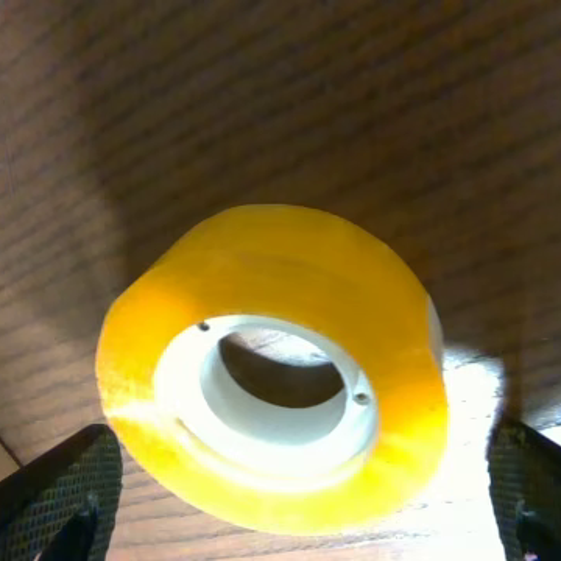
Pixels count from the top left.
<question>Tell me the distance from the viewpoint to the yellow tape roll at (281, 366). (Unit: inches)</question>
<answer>3.8</answer>
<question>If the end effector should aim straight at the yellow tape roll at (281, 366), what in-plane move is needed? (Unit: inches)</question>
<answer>0.1 left, then 0.6 up</answer>
